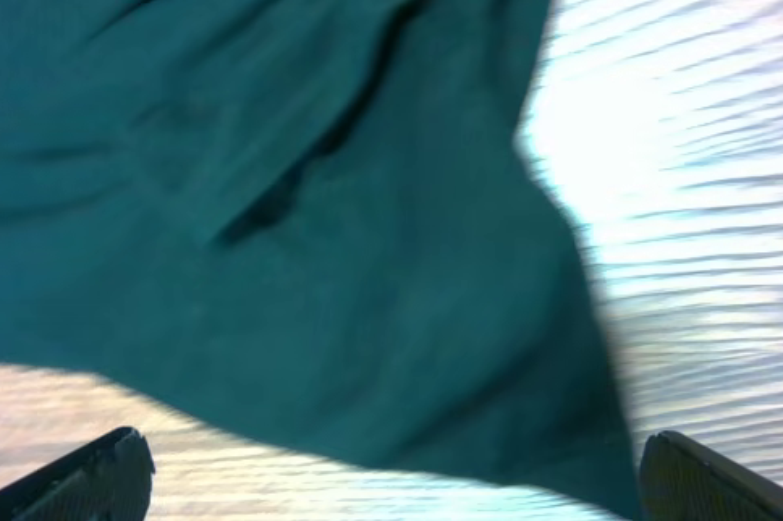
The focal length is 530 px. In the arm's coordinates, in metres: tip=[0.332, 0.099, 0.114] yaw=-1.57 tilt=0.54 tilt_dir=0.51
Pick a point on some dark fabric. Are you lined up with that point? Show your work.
Dark fabric: pixel (217, 212)
Going straight down, the gripper lands at: (473, 370)
Gap right in the image: about -0.099 m
Gap up in the image: about 0.059 m
Image right, in the arm's axes = (cos(yaw), sin(yaw)) = (cos(-1.57), sin(-1.57)) = (0.001, -1.000)
Image up, in the arm's axes = (-sin(yaw), cos(yaw)) = (1.000, 0.001)
Move = gap right * image right + gap up * image up = -0.099 * (0.001, -1.000) + 0.059 * (1.000, 0.001) = (0.059, 0.099) m
New position = tip + move = (0.332, 0.099) + (0.059, 0.099) = (0.391, 0.198) m
Distance to move = sqrt(0.059^2 + 0.099^2) = 0.115 m
Lined up (within 0.02 m)? 0.115 >= 0.02, so no
